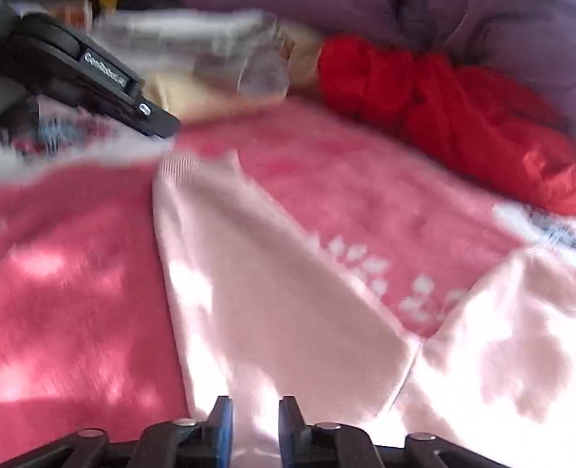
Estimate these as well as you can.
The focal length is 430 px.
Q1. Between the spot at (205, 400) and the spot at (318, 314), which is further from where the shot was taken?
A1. The spot at (318, 314).

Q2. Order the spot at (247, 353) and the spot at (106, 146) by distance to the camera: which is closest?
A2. The spot at (247, 353).

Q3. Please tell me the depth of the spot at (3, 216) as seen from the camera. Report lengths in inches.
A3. About 9.4 inches.

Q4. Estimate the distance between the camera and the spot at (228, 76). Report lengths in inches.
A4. About 15.5 inches.

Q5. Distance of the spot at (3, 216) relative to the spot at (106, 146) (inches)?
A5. About 5.3 inches.

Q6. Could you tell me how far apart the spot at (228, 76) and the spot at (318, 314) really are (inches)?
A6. About 10.5 inches.

